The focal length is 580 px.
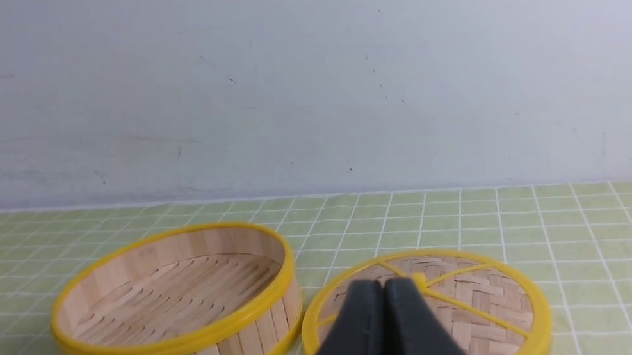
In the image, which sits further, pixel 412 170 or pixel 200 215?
pixel 200 215

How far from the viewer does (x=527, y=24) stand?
0.678 m

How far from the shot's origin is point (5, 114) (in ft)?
2.927

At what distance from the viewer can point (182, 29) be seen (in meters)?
0.773

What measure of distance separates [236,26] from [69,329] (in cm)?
41.4

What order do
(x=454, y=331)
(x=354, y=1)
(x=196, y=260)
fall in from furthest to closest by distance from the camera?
(x=354, y=1) → (x=196, y=260) → (x=454, y=331)

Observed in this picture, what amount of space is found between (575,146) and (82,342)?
597 millimetres

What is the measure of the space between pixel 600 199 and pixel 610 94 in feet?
0.427

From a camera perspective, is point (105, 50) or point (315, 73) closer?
point (315, 73)

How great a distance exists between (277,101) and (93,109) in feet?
0.897

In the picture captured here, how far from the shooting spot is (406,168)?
786 millimetres

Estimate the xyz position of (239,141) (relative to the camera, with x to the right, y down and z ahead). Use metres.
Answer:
(-0.107, -0.050, 0.824)

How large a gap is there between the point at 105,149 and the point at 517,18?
0.600 meters

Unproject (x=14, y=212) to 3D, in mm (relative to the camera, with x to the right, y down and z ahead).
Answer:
(-489, 56, 989)

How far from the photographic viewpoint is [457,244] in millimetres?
650

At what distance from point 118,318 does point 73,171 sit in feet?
1.405

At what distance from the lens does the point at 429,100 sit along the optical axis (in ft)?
2.432

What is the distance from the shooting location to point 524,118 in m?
0.724

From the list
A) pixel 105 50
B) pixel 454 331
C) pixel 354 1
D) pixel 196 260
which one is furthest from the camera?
pixel 105 50

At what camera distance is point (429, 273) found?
0.540 meters

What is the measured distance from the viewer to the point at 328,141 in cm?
79.4

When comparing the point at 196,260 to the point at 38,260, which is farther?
the point at 38,260

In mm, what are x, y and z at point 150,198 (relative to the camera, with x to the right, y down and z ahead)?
(-248, 32, 899)
